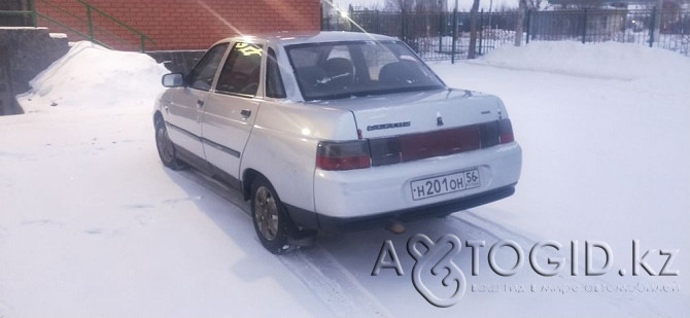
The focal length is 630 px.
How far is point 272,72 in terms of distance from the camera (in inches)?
181

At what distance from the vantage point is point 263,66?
15.5 ft

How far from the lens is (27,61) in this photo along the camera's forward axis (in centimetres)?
1261

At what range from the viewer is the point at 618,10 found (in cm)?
2022

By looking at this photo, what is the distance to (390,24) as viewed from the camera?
2214cm

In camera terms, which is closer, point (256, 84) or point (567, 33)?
point (256, 84)

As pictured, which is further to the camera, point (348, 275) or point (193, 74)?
point (193, 74)

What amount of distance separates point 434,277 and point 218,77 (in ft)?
8.25

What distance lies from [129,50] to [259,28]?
11.9ft

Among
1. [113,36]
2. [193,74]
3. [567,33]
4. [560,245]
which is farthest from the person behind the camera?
[567,33]

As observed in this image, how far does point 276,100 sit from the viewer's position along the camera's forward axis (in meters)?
4.42

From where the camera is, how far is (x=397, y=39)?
5.27 m

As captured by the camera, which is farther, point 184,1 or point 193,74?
point 184,1

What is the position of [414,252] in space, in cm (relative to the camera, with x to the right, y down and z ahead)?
(50, 67, 451)

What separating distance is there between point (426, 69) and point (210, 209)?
7.19 feet

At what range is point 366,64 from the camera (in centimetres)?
489

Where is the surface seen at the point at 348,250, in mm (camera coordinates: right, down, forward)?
(26, 664, 4574)

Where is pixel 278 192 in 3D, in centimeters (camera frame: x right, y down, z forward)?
(-44, 22, 416)

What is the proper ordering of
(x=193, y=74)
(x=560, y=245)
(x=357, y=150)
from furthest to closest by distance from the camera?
(x=193, y=74) → (x=560, y=245) → (x=357, y=150)

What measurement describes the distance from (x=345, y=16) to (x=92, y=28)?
9731 mm

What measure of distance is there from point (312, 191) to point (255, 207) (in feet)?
2.95

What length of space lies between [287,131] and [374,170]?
68 centimetres

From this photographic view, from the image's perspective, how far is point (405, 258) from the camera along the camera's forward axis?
14.5 ft
